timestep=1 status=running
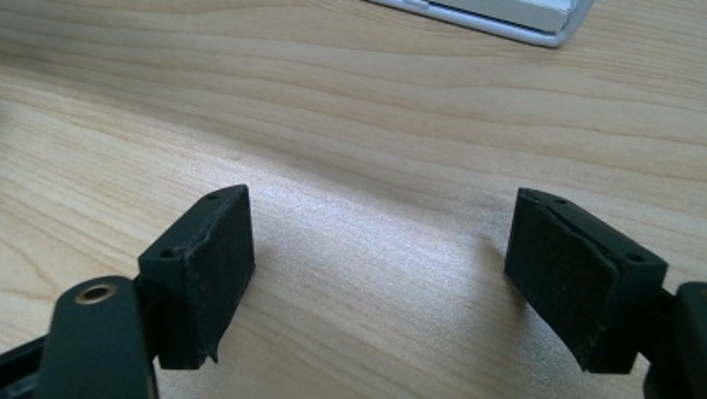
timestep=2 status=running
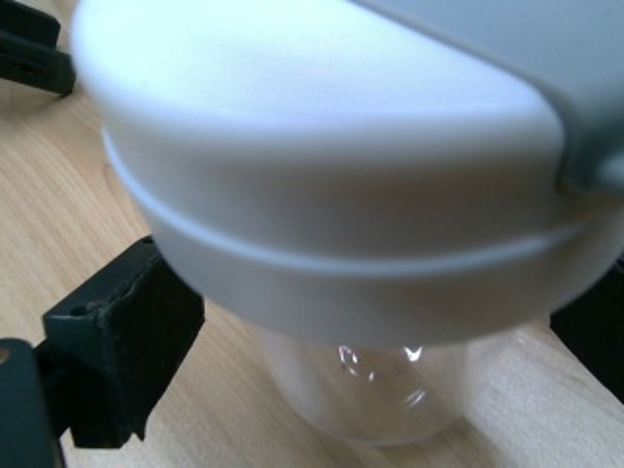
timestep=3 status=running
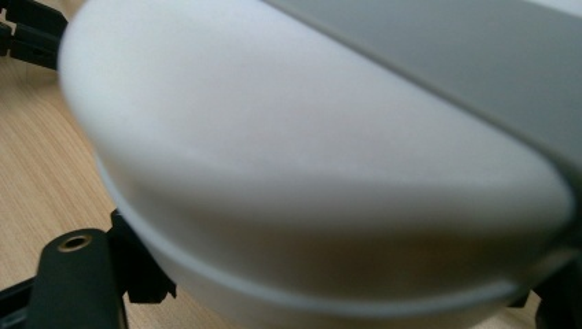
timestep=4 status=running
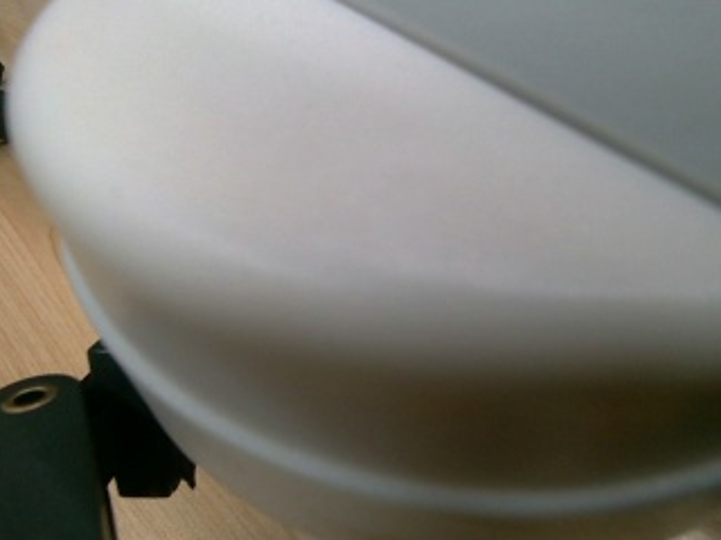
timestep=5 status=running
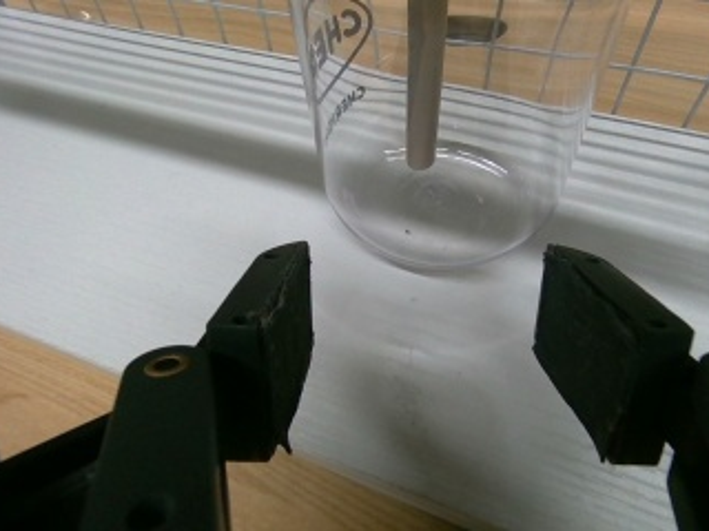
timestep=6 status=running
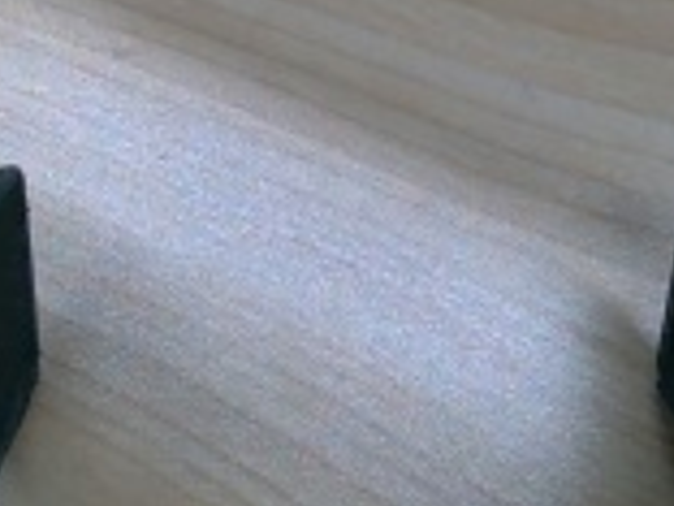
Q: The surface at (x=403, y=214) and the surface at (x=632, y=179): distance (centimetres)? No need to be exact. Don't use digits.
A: three centimetres
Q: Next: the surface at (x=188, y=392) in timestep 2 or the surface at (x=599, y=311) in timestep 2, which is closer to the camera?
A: the surface at (x=599, y=311) in timestep 2
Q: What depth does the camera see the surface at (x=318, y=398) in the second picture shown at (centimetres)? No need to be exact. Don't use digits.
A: thirteen centimetres
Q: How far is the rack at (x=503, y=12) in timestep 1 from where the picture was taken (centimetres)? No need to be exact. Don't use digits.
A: fourteen centimetres
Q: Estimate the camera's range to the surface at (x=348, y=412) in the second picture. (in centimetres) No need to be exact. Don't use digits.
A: thirteen centimetres
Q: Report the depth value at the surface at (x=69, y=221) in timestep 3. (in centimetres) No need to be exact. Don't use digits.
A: fifteen centimetres
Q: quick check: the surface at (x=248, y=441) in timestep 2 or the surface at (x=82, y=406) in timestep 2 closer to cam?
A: the surface at (x=82, y=406) in timestep 2
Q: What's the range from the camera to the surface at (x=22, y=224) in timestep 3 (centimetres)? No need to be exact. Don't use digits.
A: fifteen centimetres
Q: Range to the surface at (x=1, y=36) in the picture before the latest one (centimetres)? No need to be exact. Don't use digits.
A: twenty-six centimetres
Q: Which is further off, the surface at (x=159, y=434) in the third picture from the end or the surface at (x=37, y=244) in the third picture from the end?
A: the surface at (x=37, y=244) in the third picture from the end
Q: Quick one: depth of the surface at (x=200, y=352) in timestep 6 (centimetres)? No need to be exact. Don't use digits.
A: eleven centimetres
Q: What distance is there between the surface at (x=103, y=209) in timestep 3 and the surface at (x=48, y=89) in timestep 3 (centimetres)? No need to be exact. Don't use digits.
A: fourteen centimetres
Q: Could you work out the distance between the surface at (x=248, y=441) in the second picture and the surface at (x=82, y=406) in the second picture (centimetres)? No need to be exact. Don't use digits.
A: seven centimetres
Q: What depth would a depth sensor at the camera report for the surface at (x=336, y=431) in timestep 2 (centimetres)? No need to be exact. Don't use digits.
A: thirteen centimetres
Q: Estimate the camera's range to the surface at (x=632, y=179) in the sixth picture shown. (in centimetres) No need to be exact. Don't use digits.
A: twelve centimetres
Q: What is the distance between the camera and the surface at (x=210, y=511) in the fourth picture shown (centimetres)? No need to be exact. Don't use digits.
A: fourteen centimetres
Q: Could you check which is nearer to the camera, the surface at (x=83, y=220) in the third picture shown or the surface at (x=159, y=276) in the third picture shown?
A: the surface at (x=159, y=276) in the third picture shown
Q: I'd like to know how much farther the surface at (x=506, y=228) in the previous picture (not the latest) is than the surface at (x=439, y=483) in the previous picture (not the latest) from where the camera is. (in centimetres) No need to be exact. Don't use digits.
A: two centimetres
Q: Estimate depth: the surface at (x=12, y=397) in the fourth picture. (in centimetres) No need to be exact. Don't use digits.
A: seven centimetres
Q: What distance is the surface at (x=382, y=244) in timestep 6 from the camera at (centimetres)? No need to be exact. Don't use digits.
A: eleven centimetres
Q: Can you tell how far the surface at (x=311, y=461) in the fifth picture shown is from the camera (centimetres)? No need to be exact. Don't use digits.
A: twelve centimetres
